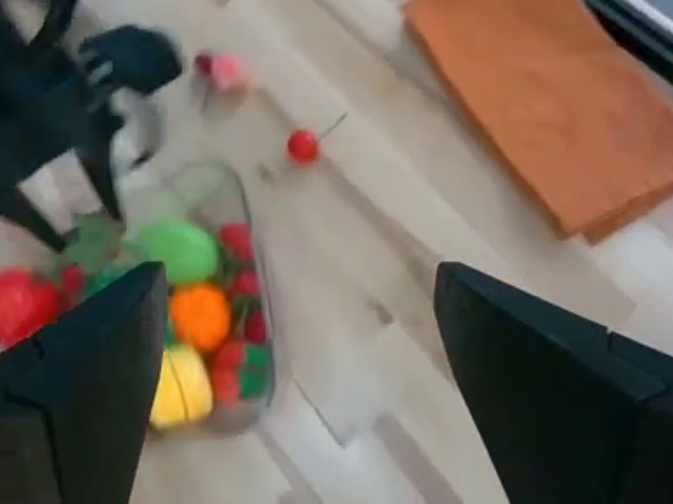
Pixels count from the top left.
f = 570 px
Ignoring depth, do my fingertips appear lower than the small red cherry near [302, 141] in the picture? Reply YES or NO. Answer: YES.
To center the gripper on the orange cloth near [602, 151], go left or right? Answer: Right.
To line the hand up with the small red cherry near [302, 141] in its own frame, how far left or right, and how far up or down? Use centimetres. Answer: Right: 1.8 cm, down: 6.6 cm.
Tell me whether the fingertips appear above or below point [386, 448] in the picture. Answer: Above.
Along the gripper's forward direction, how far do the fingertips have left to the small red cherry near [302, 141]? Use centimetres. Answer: Roughly 34.4 cm.
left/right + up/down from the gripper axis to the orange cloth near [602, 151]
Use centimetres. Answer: Right: 23.3 cm, down: 5.9 cm.
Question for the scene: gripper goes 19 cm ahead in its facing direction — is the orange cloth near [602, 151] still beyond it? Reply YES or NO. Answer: YES.
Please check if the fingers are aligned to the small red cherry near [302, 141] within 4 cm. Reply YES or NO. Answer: NO.
